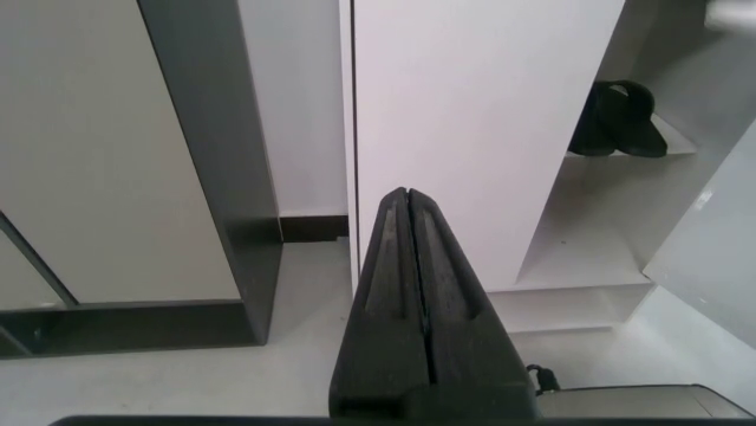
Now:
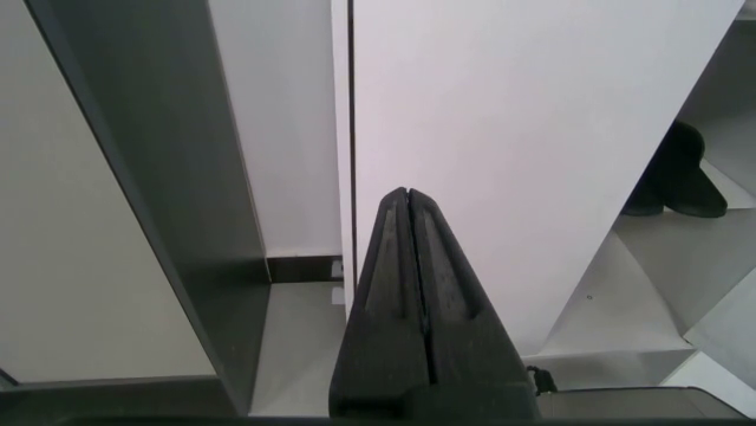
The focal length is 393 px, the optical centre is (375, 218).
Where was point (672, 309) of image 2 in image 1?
[634, 250]
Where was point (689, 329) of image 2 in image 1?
[647, 264]
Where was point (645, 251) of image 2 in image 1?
[613, 203]
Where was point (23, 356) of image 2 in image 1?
[85, 278]
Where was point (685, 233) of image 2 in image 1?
[643, 182]
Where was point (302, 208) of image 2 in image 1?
[311, 171]
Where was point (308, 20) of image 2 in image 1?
[316, 1]
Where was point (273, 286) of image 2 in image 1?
[285, 246]
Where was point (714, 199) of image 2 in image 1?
[656, 142]
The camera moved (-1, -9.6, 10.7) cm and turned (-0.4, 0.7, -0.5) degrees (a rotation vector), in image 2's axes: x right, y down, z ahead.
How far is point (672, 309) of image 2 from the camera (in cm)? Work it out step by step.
Match in image 1: (634, 250)
Lens distortion: small
With the camera's turn undone = (634, 250) rotated by (0.4, -0.7, 0.5) degrees = (627, 249)
Shift in y = 249 − 309 = -60 px
Pixels from centre = 249 − 218 = 31 px
Depth = (focal length × move down − pixels from centre × move ahead) / shift = (393 × (-9.6) − 31 × 10.7) / (-60) = (-3772.8 − 331.7) / (-60) = -4104.5 / (-60) = 68.4 cm
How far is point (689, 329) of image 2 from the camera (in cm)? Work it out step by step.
Match in image 1: (647, 264)
Lens distortion: small
With the camera's turn undone = (647, 264) rotated by (0.4, -0.7, 0.5) degrees = (639, 263)
Shift in y = 263 − 329 = -66 px
Pixels from centre = 263 − 218 = 45 px
Depth = (focal length × move down − pixels from centre × move ahead) / shift = (393 × (-9.6) − 45 × 10.7) / (-66) = (-3772.8 − 481.5) / (-66) = -4254.3 / (-66) = 64.5 cm
